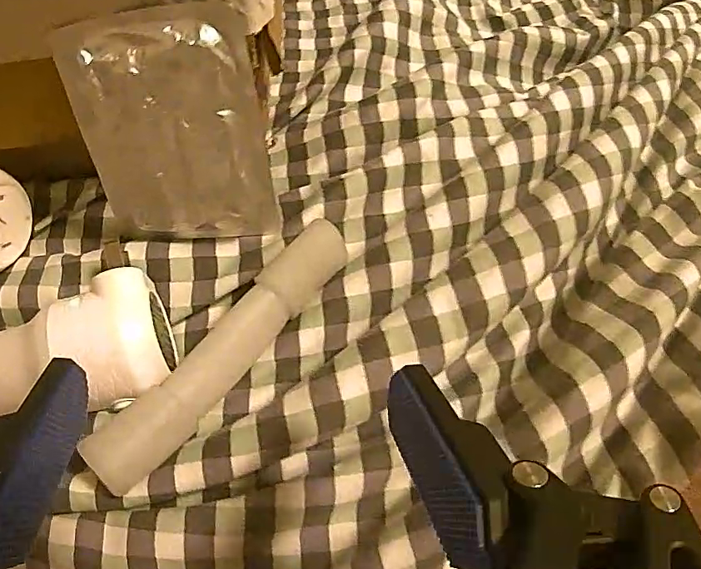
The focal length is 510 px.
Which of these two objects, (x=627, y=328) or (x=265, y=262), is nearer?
(x=627, y=328)

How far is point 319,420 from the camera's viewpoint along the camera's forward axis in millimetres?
162

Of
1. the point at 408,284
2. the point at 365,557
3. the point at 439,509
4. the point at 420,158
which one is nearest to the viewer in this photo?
the point at 439,509

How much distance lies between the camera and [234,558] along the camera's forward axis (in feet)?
0.477

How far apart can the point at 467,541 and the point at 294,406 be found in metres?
0.094

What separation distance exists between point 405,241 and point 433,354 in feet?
0.165

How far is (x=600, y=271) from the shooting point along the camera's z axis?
0.198 meters

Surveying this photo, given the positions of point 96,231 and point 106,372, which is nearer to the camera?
point 106,372

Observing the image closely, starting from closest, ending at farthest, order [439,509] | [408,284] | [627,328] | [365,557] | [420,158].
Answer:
[439,509], [365,557], [627,328], [408,284], [420,158]

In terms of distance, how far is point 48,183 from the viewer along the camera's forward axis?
20.9 centimetres

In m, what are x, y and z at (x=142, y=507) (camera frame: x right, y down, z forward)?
(-0.064, 0.075, 0.147)

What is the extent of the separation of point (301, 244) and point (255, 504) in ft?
0.316

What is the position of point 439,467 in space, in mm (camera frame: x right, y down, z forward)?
(18, 34, 92)

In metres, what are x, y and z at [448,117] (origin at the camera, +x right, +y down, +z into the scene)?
(0.048, -0.077, 0.231)

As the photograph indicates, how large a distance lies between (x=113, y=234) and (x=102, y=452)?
0.337 ft

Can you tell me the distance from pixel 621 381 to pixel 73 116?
21.6cm

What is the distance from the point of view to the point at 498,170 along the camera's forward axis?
20.9 cm

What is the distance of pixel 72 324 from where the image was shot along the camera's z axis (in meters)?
0.150

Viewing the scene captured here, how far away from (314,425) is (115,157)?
11.7 centimetres

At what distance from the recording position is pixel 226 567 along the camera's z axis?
14.4 centimetres

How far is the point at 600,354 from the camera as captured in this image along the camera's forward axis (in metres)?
0.159

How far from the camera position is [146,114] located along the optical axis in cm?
15.5

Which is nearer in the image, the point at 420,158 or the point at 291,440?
the point at 291,440
